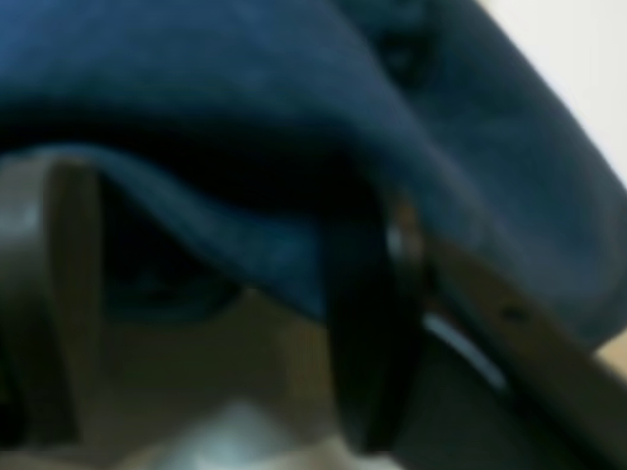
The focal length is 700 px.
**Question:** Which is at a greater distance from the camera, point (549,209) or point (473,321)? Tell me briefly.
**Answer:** Point (549,209), I'd say.

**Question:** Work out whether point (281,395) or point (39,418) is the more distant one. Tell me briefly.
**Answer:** Point (281,395) is farther.

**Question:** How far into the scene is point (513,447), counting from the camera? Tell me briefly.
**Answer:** Point (513,447) sits about 73 millimeters away.

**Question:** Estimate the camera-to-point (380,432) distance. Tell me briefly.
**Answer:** Approximately 100 millimeters.

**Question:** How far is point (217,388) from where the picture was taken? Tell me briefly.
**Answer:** That's 172 millimeters.

